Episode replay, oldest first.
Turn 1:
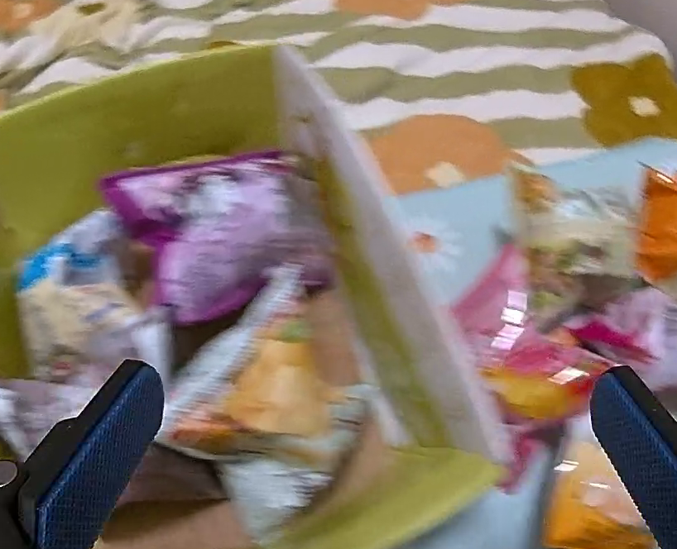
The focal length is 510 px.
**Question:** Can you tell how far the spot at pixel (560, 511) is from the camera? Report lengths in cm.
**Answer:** 21.6cm

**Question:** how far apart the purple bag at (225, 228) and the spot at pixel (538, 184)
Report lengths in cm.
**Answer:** 19.7cm

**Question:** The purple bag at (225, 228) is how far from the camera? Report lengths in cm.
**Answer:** 27.9cm

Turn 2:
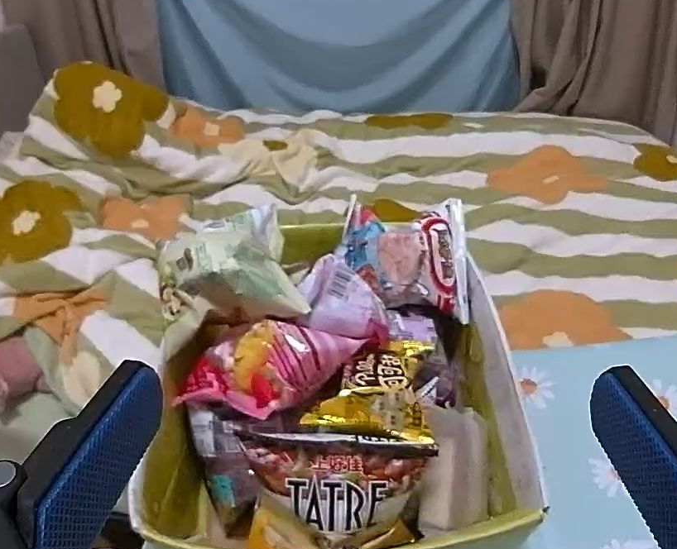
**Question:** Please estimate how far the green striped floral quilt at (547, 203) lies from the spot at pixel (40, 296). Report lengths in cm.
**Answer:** 99.3cm

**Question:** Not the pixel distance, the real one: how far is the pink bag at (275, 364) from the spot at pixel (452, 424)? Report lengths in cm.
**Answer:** 12.6cm

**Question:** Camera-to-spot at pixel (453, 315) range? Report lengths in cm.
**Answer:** 43.6cm

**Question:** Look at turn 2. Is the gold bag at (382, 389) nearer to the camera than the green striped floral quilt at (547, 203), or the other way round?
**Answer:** the gold bag

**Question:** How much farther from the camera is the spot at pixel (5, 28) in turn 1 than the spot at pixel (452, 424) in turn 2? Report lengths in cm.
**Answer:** 43.1cm

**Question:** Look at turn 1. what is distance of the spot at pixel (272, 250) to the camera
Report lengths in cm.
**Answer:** 29.3cm

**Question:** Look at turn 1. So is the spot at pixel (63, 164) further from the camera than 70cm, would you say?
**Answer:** no

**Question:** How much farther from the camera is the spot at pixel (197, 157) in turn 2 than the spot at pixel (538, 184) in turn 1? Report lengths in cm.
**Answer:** 78.7cm

